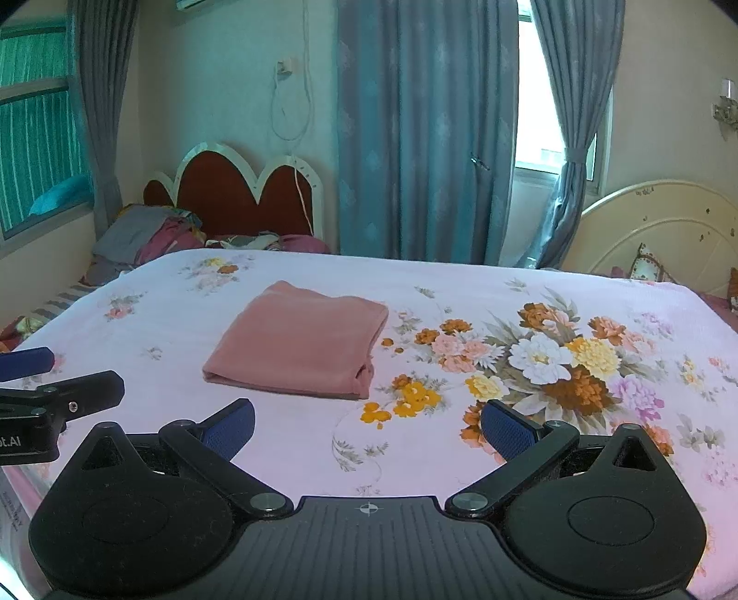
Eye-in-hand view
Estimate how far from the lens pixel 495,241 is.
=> 1.52 metres
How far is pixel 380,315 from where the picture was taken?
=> 0.63 metres
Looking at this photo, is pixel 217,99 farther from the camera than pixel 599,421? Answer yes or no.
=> yes
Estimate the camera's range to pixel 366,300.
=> 0.67 metres
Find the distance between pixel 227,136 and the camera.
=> 1.71 metres
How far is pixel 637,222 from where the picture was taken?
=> 1.30 metres
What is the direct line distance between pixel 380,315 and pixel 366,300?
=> 0.05 metres
